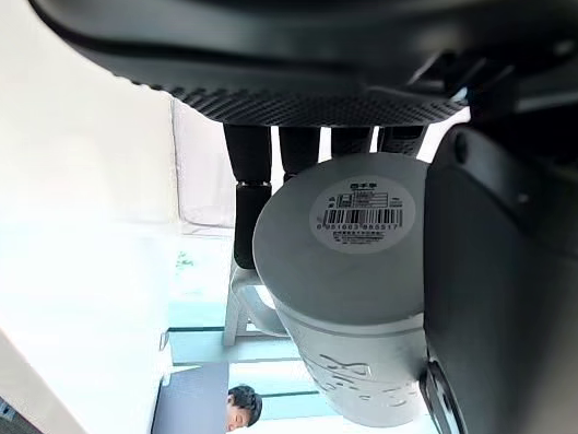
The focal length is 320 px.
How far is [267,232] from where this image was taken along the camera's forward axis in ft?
0.326

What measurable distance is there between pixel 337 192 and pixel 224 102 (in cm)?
4.3

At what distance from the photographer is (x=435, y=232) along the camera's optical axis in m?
0.059

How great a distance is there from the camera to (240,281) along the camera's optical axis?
123 millimetres

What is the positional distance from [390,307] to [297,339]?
0.032 m

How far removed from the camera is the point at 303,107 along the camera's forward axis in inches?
2.88

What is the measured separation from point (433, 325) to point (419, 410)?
65 millimetres

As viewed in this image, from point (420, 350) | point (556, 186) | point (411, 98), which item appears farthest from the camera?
point (420, 350)

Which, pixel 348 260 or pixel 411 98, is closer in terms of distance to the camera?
pixel 411 98

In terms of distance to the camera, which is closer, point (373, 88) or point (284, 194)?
point (373, 88)

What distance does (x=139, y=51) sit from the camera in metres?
0.053

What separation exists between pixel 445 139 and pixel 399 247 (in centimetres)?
3.5

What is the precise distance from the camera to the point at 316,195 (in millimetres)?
104

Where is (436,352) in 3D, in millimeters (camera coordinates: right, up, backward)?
(32, -29, -67)

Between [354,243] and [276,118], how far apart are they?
1.51 inches

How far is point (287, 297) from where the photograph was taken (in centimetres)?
8.2

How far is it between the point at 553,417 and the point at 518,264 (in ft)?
0.084

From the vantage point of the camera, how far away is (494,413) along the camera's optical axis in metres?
0.051

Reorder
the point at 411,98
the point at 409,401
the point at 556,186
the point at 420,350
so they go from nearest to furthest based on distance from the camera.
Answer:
the point at 556,186 → the point at 411,98 → the point at 420,350 → the point at 409,401

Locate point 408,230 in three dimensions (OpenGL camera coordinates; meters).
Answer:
(0.031, -0.003, -0.082)

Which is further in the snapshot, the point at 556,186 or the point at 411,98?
the point at 411,98

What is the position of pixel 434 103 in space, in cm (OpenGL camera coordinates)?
(2.7, 2.1, -5.8)

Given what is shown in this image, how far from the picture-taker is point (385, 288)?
0.074 m
